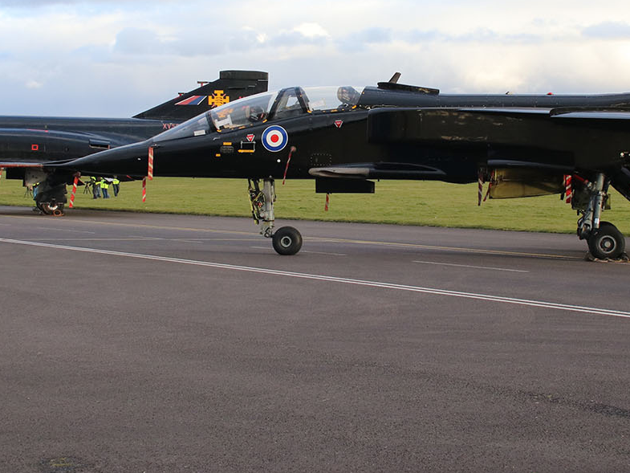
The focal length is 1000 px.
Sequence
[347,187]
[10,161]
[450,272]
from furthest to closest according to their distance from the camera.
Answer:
[10,161] > [347,187] > [450,272]

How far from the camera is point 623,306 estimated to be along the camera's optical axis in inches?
467

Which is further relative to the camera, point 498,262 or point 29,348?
point 498,262

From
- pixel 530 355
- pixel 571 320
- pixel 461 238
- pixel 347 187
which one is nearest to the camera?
pixel 530 355

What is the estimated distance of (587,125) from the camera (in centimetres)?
1780

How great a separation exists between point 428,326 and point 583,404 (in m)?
3.48

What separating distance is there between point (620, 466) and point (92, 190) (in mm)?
44887

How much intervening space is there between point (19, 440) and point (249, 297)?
257 inches

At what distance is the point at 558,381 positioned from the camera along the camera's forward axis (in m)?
7.89

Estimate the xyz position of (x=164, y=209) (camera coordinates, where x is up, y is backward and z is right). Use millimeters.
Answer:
(1011, -36806, -5442)

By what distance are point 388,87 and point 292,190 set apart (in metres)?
28.2

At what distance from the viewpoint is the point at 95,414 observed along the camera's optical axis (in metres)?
6.99

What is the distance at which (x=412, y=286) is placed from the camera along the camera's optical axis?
13863mm

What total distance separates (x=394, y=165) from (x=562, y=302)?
671 cm

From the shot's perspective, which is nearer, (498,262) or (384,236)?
(498,262)

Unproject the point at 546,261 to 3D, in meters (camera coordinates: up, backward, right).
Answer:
(-0.44, -17.64, 4.11)

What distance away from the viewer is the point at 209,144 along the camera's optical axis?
62.4 ft

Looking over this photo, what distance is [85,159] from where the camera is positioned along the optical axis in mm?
20327

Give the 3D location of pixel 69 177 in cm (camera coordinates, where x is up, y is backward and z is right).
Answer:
(203, -3437, -825)

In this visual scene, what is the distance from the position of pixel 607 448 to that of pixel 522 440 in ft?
1.70

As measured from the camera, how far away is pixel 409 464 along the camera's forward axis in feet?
19.1

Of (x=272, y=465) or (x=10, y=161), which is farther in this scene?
(x=10, y=161)

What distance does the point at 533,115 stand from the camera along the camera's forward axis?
17.8 meters
